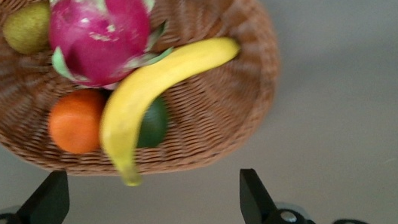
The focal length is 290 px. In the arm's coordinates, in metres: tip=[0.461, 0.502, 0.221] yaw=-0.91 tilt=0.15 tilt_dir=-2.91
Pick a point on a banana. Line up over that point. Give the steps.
Banana: at (151, 84)
Going straight down, the gripper lands at: (174, 71)
Offset right in the image ≈ -0.019 m
Offset up in the image ≈ 0.012 m, ignoring height (the point only appears below the landing spot because of the viewpoint)
Image right, in the arm's axes = (cos(yaw), sin(yaw)) = (cos(-0.91), sin(-0.91)) = (0.614, -0.790)
Image up, in the arm's axes = (-sin(yaw), cos(yaw)) = (0.790, 0.614)
Move = offset right × image right + offset up × image up = -0.019 × (0.614, -0.790) + 0.012 × (0.790, 0.614) = (-0.002, 0.022) m
New position = tip + move = (0.461, 0.502) + (-0.002, 0.022) = (0.459, 0.524) m
Length of the move = √((-0.002)² + 0.022²) = 0.022 m
Lined up to begin with (within 0.02 m)? 0.022 ≥ 0.02, so no
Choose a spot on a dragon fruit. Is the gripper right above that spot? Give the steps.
Dragon fruit: at (100, 26)
Going straight down, the gripper lands at: (174, 71)
Offset right in the image ≈ -0.053 m
Offset up in the image ≈ 0.073 m
Image right, in the arm's axes = (cos(yaw), sin(yaw)) = (cos(-0.91), sin(-0.91)) = (0.614, -0.790)
Image up, in the arm's axes = (-sin(yaw), cos(yaw)) = (0.790, 0.614)
Move = offset right × image right + offset up × image up = -0.053 × (0.614, -0.790) + 0.073 × (0.790, 0.614) = (0.025, 0.087) m
New position = tip + move = (0.461, 0.502) + (0.025, 0.087) = (0.486, 0.589) m
Length of the move = √(0.025² + 0.087²) = 0.091 m
Lined up (within 0.02 m)? 0.091 ≥ 0.02, so no
